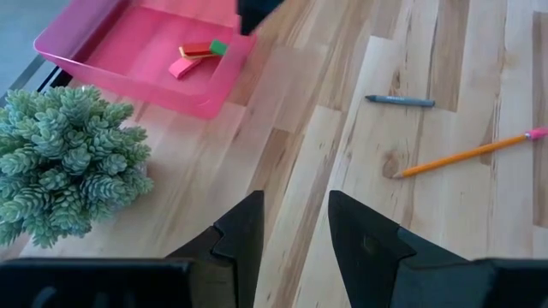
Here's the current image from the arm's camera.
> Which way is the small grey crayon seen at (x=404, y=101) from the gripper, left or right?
right
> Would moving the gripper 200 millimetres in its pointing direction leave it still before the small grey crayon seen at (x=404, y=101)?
Yes.
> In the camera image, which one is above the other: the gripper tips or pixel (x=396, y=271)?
In the camera image, the gripper tips are above pixel (x=396, y=271).
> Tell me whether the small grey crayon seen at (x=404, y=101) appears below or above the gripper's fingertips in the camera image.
In the camera image, the small grey crayon seen at (x=404, y=101) is above the gripper's fingertips.
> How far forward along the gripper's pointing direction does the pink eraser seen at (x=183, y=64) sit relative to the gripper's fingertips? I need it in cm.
Approx. 32.7 centimetres.
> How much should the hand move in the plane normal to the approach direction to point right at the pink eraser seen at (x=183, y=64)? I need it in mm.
Move 146 millimetres to the left and 44 millimetres up.
